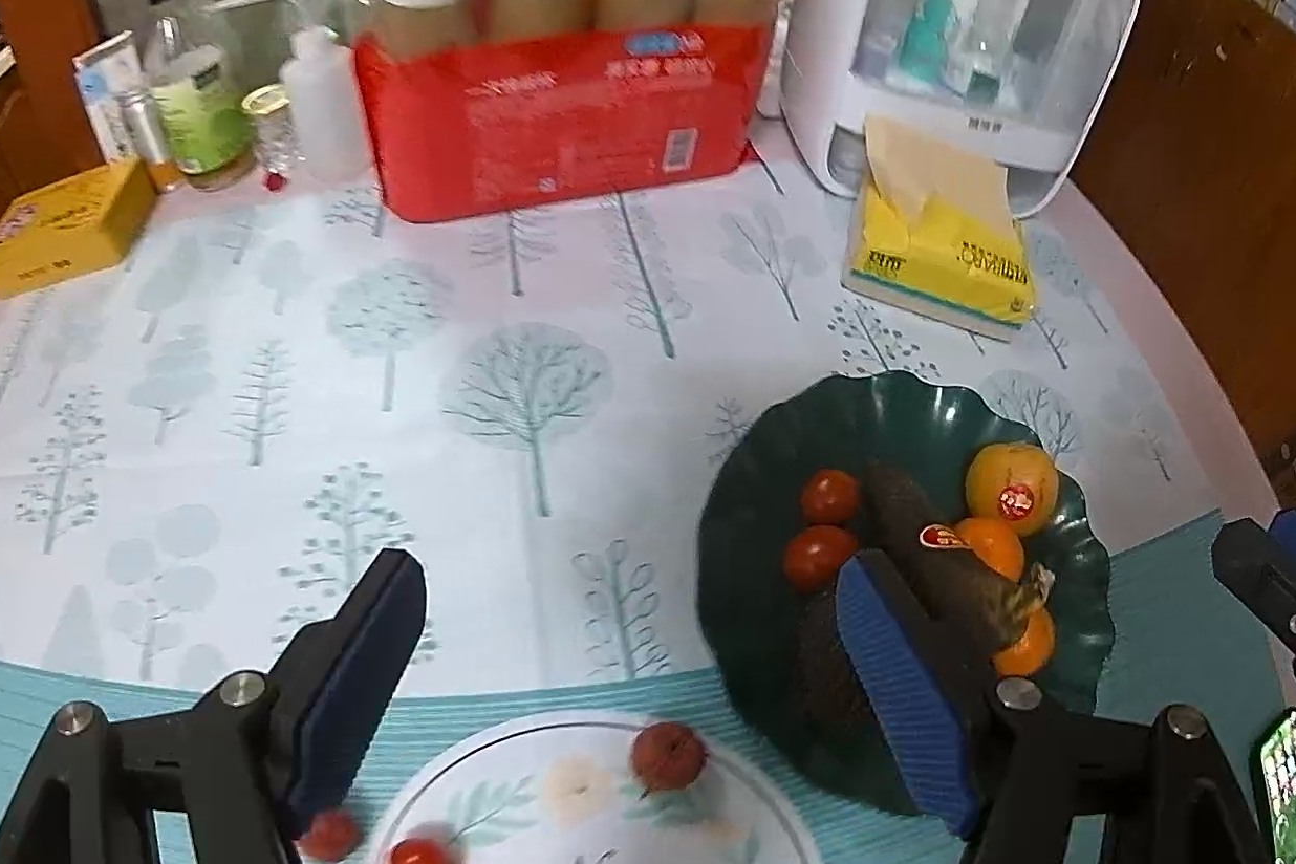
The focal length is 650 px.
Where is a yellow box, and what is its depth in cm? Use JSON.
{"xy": [105, 194], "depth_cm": 39.5}
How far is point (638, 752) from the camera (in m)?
0.231
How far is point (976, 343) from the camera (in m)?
0.400
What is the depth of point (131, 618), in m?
0.255
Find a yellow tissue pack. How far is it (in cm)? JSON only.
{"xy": [932, 237], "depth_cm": 37.6}
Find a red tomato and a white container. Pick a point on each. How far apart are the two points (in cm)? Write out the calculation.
Red tomato: at (816, 549), depth ≈ 27.9 cm
White container: at (326, 114), depth ≈ 42.4 cm
Difference in the image plane ≈ 42.4 cm
Depth difference = 42.4 − 27.9 = 14.5 cm
Distance = √(difference in the image plane² + depth difference²) = √(42.4² + 14.5²) = 44.8 cm
